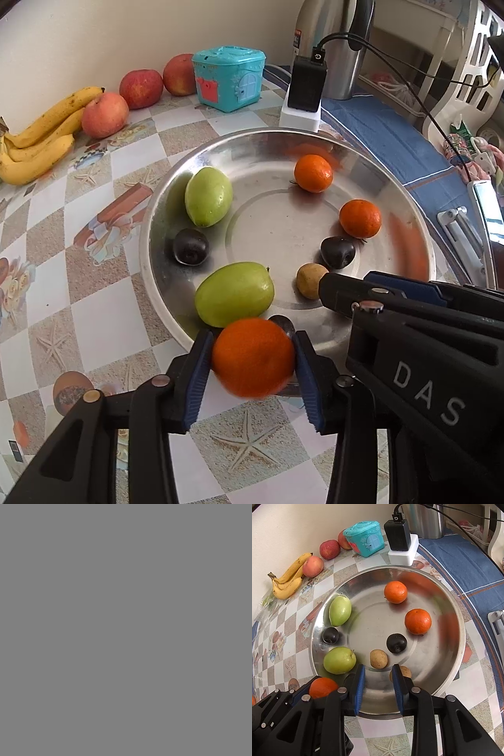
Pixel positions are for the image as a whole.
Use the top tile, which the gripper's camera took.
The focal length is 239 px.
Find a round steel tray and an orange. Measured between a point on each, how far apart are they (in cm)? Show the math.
Round steel tray: pixel (412, 210), depth ≈ 17.1 cm
Orange: pixel (254, 363), depth ≈ 8.8 cm
Gap across the image ≈ 17.0 cm
Depth gap = 17.1 − 8.8 = 8.3 cm
Straight-line distance = √(gap across the image² + depth gap²) = √(17.0² + 8.3²) = 18.9 cm
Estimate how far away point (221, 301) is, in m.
0.136
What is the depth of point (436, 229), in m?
0.206
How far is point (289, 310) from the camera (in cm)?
16.8
